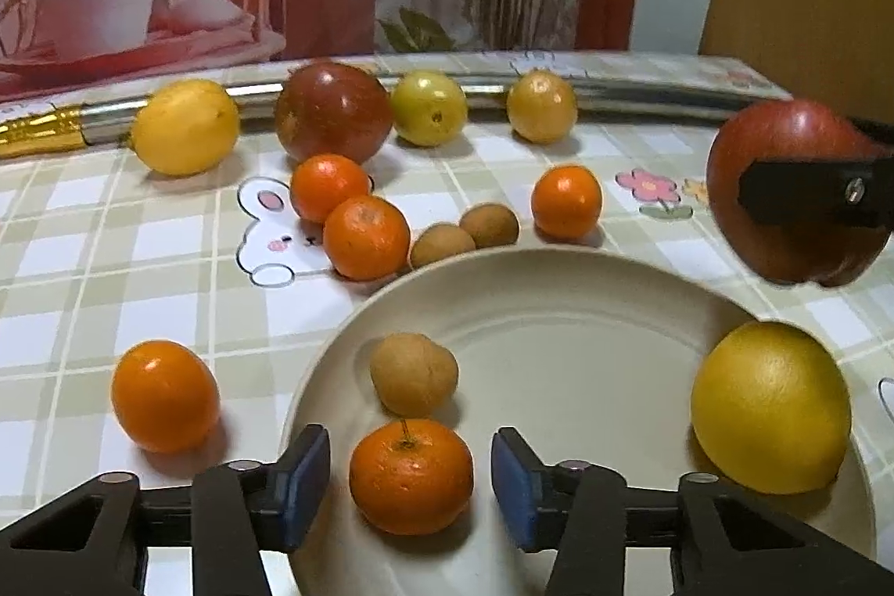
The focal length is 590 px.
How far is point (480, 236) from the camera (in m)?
0.26
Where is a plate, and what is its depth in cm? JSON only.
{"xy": [575, 310], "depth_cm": 23.1}
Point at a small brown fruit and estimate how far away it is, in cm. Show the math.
Pixel: (414, 374)
Endpoints: (370, 375), (458, 375)
Span in pixels = 458 - 370 = 88 px
Actual span ≈ 2.8 cm
Distance from the camera = focal length × actual span / span in pixels = 590 × 2.8 / 88 = 18.8 cm
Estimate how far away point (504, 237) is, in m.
0.26
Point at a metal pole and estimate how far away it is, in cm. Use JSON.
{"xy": [638, 96], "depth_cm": 39.4}
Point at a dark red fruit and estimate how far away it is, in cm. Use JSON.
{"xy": [333, 122], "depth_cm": 29.0}
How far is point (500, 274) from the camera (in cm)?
22.8
